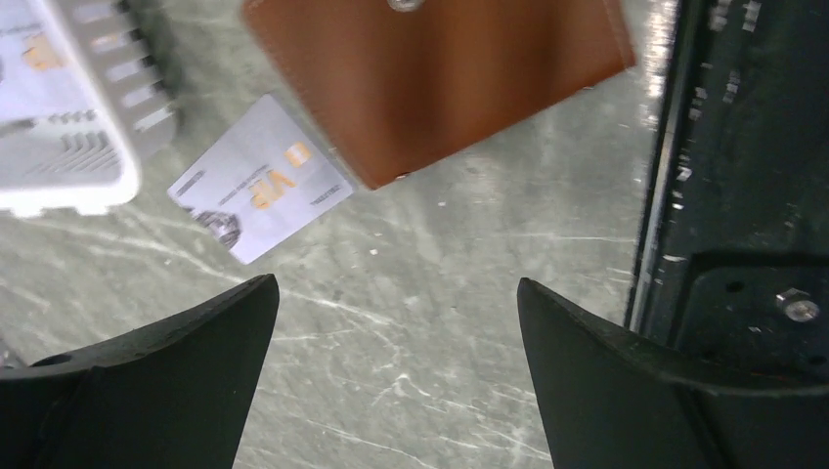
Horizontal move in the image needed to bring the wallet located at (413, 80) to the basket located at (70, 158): left.
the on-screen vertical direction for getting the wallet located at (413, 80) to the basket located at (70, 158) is down
